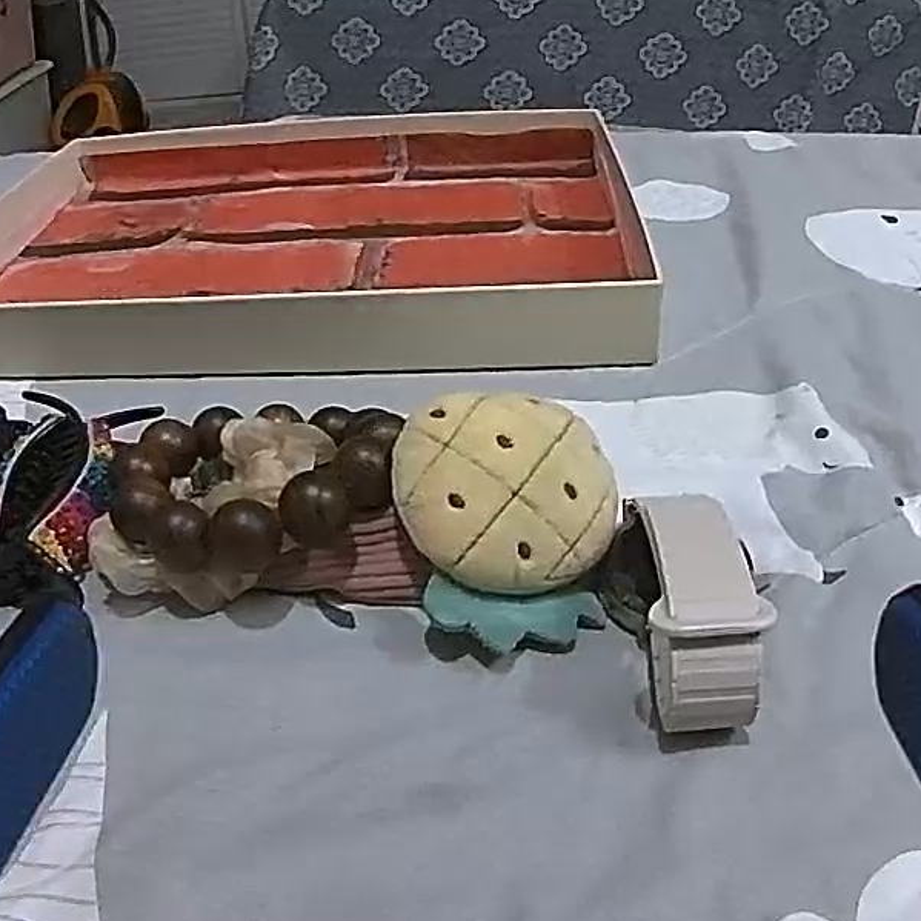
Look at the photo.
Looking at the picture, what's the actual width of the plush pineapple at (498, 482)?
59 mm

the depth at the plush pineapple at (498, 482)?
238 mm

